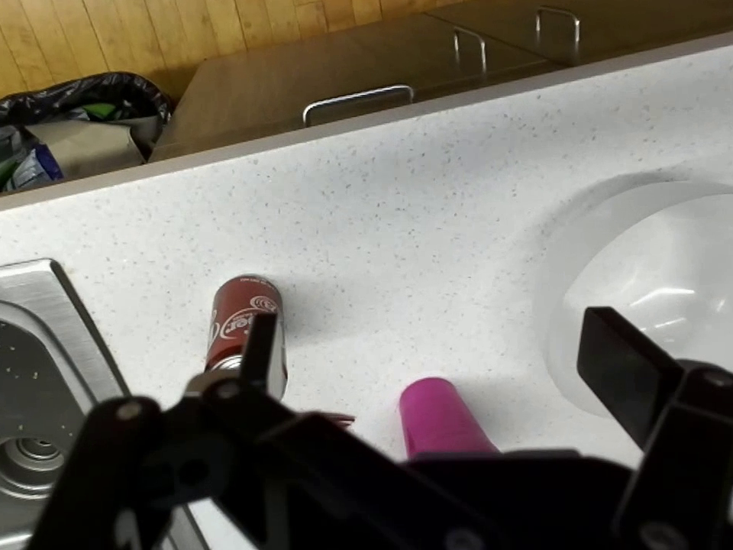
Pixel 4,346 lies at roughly 435mm from the camera.
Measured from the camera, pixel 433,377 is 523mm away.
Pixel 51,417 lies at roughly 488mm from the camera.
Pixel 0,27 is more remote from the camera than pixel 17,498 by 438mm.
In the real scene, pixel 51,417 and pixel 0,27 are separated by 926mm, point to point.
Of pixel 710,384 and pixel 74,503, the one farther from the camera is pixel 710,384.
